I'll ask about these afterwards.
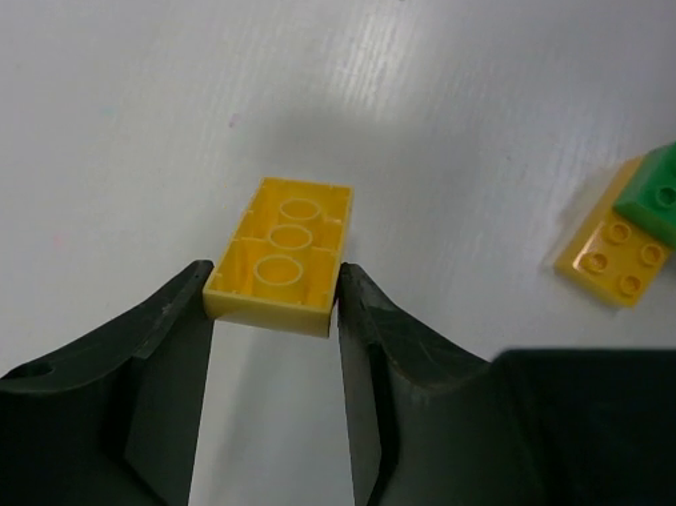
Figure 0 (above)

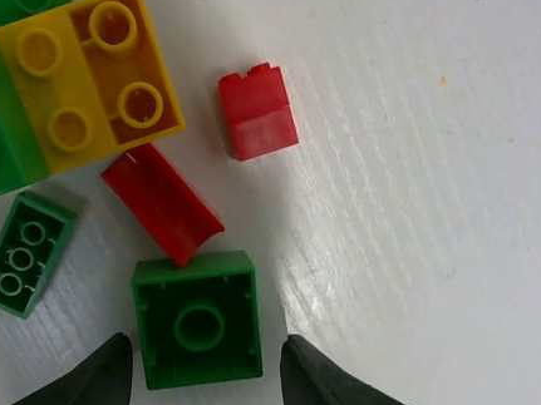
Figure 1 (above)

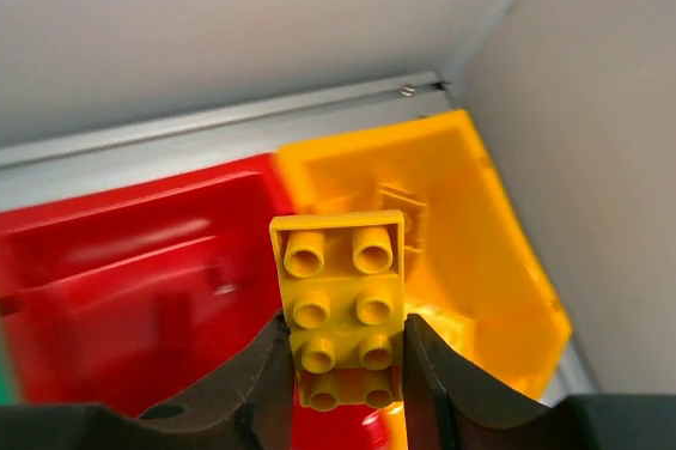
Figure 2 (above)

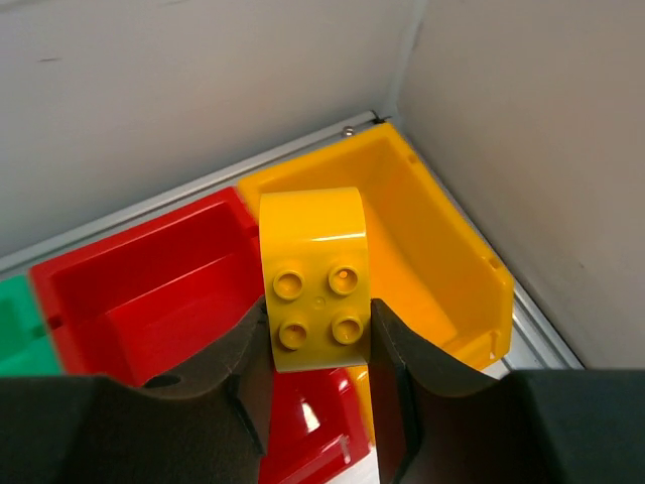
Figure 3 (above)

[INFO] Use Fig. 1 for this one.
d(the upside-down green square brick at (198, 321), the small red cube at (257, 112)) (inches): 2
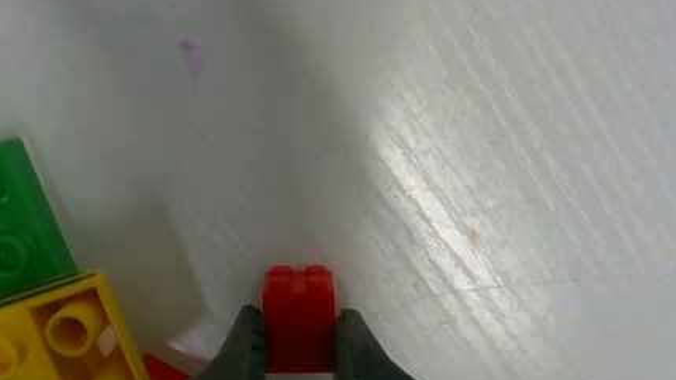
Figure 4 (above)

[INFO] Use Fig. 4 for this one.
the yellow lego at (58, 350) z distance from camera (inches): 5
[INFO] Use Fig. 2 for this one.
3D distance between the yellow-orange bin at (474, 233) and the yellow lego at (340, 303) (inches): 7
